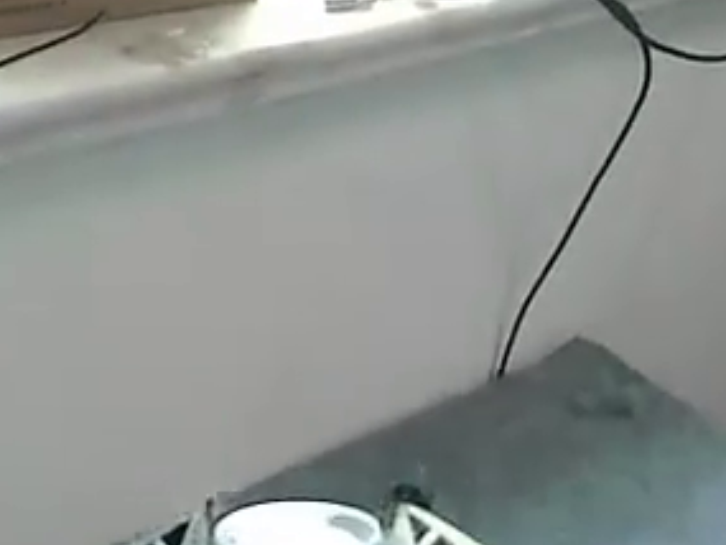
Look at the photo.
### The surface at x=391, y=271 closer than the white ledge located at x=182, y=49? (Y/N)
N

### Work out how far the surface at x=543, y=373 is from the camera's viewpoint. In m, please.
0.762 m

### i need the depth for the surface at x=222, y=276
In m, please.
0.558 m

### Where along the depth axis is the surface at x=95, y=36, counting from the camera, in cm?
47.6 cm

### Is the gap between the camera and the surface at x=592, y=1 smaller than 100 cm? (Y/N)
Y

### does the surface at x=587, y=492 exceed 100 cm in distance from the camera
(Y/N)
N

